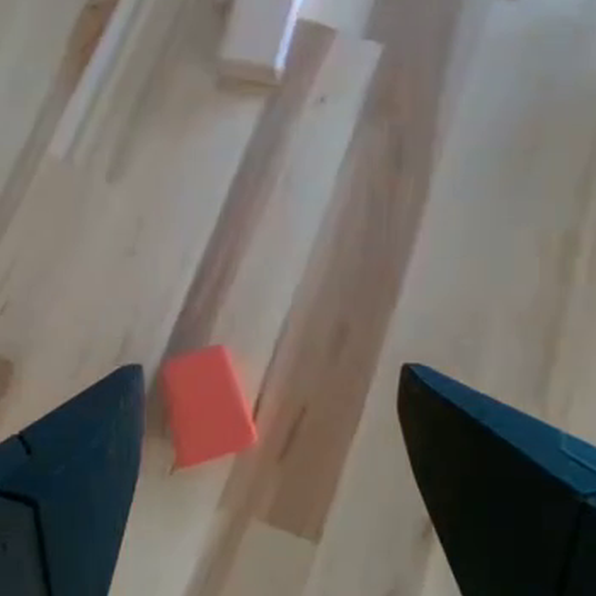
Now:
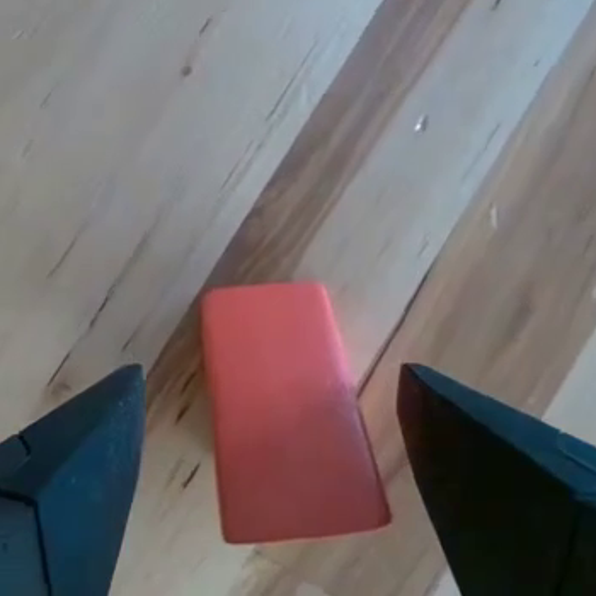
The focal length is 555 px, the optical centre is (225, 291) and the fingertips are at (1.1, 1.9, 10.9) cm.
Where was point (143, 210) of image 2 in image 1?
[121, 325]
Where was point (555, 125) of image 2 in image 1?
[332, 243]
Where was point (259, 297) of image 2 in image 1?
[188, 358]
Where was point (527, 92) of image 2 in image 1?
[313, 229]
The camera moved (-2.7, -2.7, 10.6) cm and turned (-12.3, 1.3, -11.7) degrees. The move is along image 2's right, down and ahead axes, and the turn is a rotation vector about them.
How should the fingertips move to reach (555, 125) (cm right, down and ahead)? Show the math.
Match in image 1: (332, 243)
Lens distortion: small
Without the rotation = (332, 243) rotated by (12.3, -1.3, 11.7) degrees = (343, 143)
Disparity in x = 343 - 555 = -212 px
Pixels from centre = 343 - 225 = 118 px
Depth = (focal length · move right - pixels from centre · move ahead) / disparity = (555 · (-2.7) - 118 · 10.6) / (-212) = (-1498.5 - 1250.8) / (-212) = -2749.3 / (-212) = 13.0 cm
Right of the camera = (x - centre x) · depth / focal length = (555 - 225) · 13.0 / 555 = 7.7 cm
Down from the camera = (y - centre y) · depth / focal length = (125 - 291) · 13.0 / 555 = -3.9 cm
Offset = (right, down, depth) - fingertips = (7.7, -3.9, 13.0) - (1.1, 1.9, 10.9) = (6.6, -5.8, 2.1) cm
Would the fingertips close on that exact spot? no
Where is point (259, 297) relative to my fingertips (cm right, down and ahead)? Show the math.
Match in image 1: (188, 358)
Lens distortion: small
Without the rotation = (188, 358) rotated by (12.3, -1.3, 11.7) degrees = (175, 229)
Disparity in x = 175 - 259 = -84 px
Pixels from centre = 175 - 225 = -50 px
Depth = (focal length · move right - pixels from centre · move ahead) / disparity = (555 · (-2.7) - (-50) · 10.6) / (-84) = (-1498.5 - (-530)) / (-84) = -968.5 / (-84) = 11.5 cm
Right of the camera = (x - centre x) · depth / focal length = (259 - 225) · 11.5 / 555 = 0.7 cm
Down from the camera = (y - centre y) · depth / focal length = (297 - 291) · 11.5 / 555 = 0.1 cm
Offset = (right, down, depth) - fingertips = (0.7, 0.1, 11.5) - (1.1, 1.9, 10.9) = (-0.4, -1.8, 0.6) cm
Would the fingertips close on that exact spot? maybe
